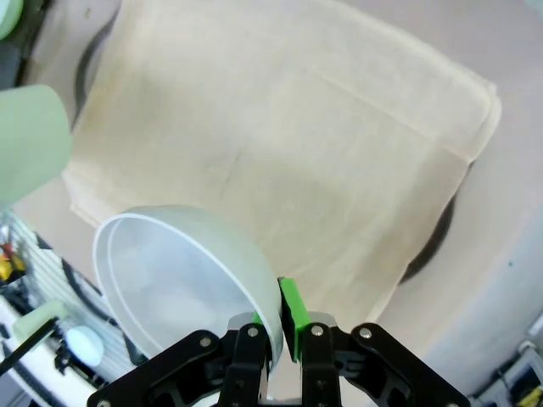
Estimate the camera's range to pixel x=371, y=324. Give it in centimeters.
10.8 centimeters

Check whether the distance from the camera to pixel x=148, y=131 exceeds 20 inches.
no

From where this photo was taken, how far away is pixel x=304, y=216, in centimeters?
29.4 centimeters

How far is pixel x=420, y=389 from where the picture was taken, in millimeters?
74 millimeters

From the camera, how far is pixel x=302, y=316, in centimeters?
11.5 centimeters

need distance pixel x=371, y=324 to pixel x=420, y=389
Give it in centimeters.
3.6 centimeters

